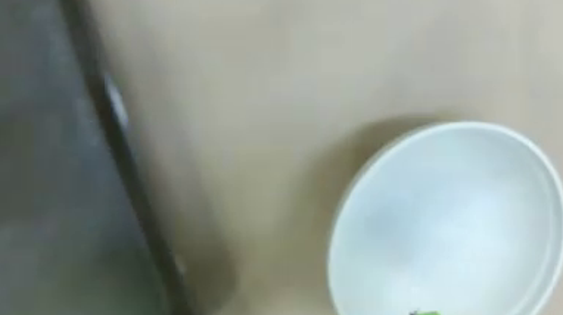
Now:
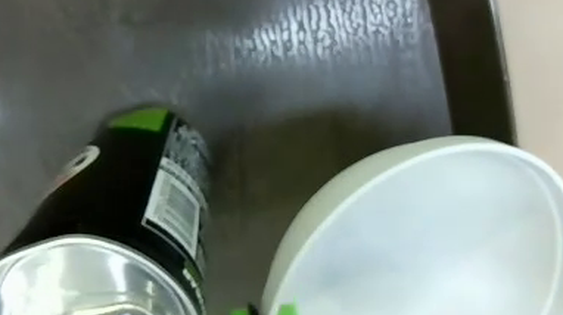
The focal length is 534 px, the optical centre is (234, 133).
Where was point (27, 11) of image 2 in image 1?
out of view
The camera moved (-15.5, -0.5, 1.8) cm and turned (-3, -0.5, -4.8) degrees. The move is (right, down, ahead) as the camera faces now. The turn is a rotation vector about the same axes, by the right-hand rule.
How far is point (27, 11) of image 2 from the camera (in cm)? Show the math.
Match in image 1: out of view, so can't triangulate
Estimated depth ≈ 20.5 cm
